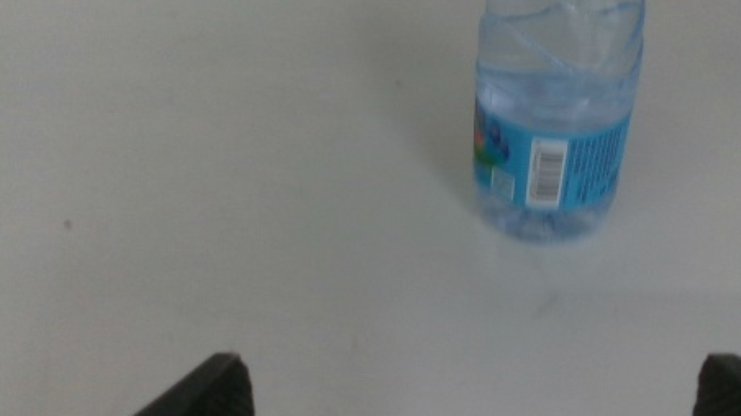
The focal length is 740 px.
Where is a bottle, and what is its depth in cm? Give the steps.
Location: (558, 92)
Edge pixels: (475, 72), (637, 79)
Apparent span = sqrt((637 - 475)^2 + (79 - 72)^2) = 162 px
True span: about 6.0 cm
Distance = focal length * true span / apparent span = 740 * 6.0 / 162 = 27.4 cm
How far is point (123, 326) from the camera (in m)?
0.284
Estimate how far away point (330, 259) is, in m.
0.312
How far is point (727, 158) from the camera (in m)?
0.371
